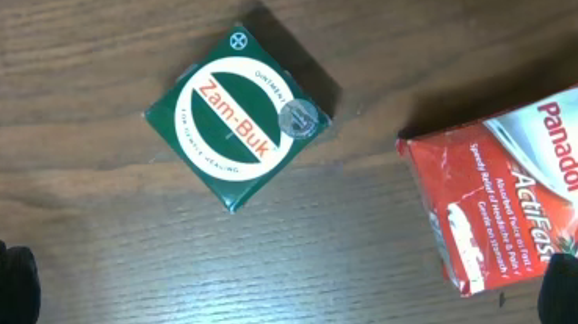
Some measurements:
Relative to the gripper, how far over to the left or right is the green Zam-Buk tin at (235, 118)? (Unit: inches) Should be 1 inch left.
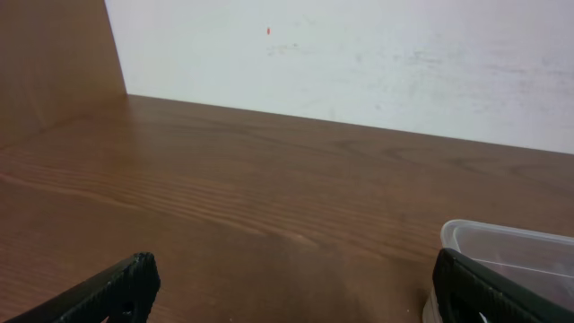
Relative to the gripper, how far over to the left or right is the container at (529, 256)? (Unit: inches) Should be 7 inches right.
